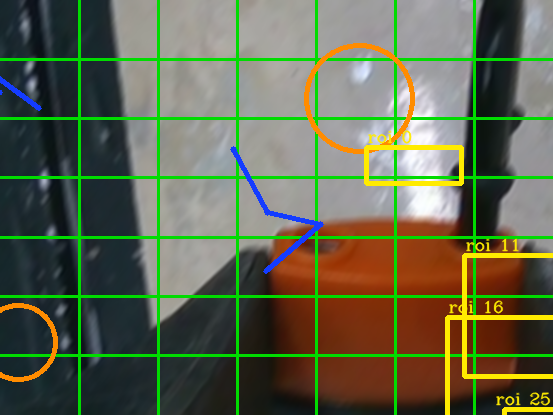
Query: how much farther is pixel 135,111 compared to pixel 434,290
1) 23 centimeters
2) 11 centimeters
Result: 1) 23 centimeters
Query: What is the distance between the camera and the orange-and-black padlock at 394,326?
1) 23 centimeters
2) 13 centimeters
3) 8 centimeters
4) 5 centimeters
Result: 2) 13 centimeters
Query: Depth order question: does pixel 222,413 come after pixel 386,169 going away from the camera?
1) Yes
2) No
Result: 2) No
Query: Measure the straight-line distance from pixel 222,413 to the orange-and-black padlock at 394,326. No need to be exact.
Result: 5 centimeters
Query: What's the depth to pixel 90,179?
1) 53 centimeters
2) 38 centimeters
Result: 2) 38 centimeters
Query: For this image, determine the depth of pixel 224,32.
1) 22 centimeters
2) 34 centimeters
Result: 2) 34 centimeters
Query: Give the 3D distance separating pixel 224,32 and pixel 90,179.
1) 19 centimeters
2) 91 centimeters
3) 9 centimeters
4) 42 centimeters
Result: 3) 9 centimeters
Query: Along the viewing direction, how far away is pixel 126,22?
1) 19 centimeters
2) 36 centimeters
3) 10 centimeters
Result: 2) 36 centimeters
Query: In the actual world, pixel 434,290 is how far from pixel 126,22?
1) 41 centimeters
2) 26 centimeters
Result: 2) 26 centimeters
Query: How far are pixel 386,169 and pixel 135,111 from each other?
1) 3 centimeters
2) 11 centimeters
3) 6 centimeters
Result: 2) 11 centimeters
